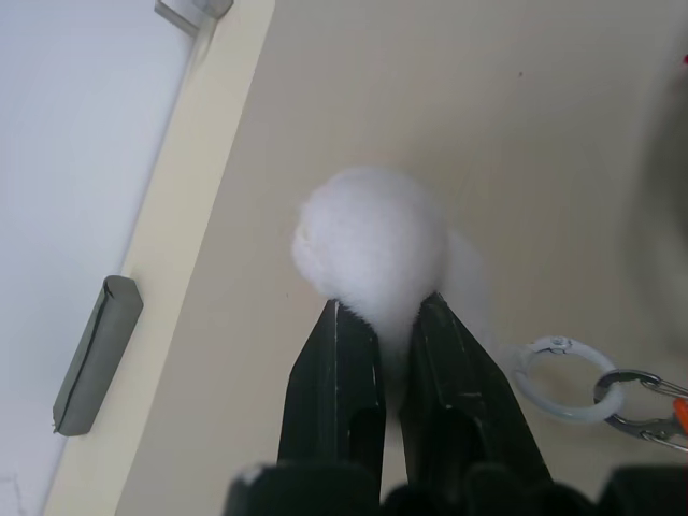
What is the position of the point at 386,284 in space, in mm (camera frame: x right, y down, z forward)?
(7, 4, 72)

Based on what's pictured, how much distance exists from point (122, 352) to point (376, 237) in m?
0.462

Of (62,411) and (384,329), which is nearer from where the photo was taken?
(384,329)

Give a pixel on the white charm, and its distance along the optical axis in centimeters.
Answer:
(371, 242), 7.4 centimeters

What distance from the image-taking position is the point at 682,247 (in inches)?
4.18

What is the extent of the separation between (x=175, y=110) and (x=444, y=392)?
0.585 metres

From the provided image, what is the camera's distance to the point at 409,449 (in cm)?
7.1

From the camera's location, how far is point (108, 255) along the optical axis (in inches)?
22.03

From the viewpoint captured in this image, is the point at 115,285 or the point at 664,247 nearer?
the point at 664,247

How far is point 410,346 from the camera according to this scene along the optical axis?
0.072 metres

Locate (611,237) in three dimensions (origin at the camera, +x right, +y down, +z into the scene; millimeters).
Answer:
(75, -6, 118)

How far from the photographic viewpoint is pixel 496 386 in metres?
0.065

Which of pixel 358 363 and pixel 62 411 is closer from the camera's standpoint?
pixel 358 363

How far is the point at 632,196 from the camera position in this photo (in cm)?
11.9

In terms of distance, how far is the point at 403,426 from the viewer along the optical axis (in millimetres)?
73

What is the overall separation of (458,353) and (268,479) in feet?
0.110

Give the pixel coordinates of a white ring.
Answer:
[568, 371]

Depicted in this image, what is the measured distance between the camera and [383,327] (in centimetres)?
7.1

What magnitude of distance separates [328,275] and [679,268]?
0.300ft
